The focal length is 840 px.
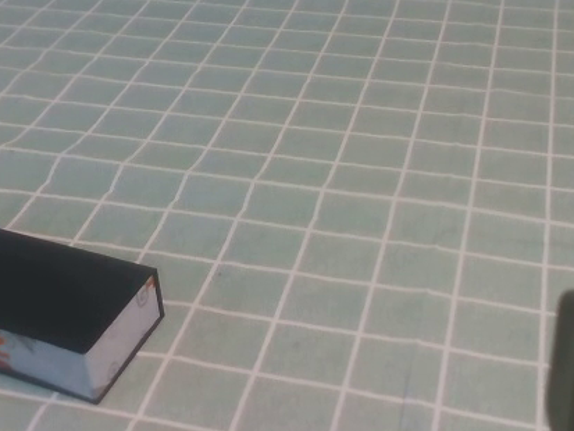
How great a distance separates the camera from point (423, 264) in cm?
52.3

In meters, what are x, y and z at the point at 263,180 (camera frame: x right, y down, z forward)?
(-0.017, -0.026, 0.610)

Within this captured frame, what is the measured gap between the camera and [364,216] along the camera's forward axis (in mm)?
567

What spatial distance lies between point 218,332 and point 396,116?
0.271 m

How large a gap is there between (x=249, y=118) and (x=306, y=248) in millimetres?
178

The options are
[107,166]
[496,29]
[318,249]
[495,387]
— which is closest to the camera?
[495,387]

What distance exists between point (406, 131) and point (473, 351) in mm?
238

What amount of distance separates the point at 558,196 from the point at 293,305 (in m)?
0.206

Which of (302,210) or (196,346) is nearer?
(196,346)

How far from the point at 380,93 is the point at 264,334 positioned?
29.7 centimetres

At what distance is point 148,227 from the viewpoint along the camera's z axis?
570 millimetres

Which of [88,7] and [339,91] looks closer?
[339,91]

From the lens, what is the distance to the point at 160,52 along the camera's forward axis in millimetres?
787

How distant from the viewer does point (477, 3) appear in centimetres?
84.0

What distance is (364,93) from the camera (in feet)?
2.324

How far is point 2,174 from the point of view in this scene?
24.75 inches

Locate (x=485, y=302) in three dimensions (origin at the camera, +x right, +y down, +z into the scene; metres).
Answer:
(0.116, 0.051, 0.493)

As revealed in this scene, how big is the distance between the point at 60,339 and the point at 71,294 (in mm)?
33

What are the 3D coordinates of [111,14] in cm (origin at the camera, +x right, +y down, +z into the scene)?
(-17.7, -20.3, 85.6)

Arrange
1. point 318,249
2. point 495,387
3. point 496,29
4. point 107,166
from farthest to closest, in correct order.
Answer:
point 496,29 > point 107,166 > point 318,249 > point 495,387

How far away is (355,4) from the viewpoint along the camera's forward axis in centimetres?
85.6

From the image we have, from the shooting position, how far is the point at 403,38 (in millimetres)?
790

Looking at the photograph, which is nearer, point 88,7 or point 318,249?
point 318,249
